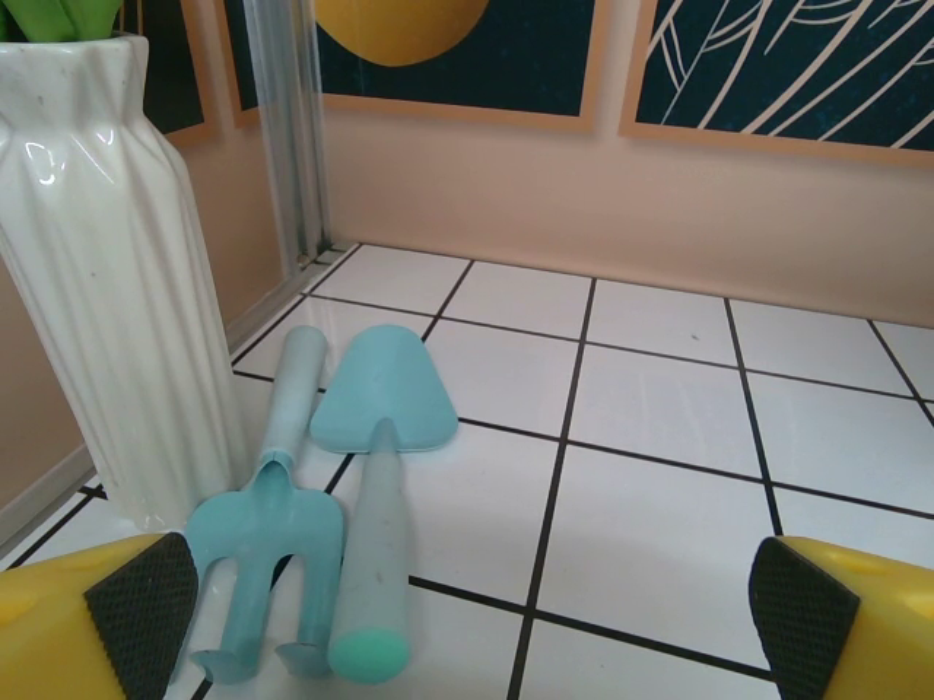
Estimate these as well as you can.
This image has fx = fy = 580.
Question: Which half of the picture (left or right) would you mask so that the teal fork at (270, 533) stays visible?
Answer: right

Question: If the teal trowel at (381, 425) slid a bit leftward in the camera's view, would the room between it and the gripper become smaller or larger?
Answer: larger

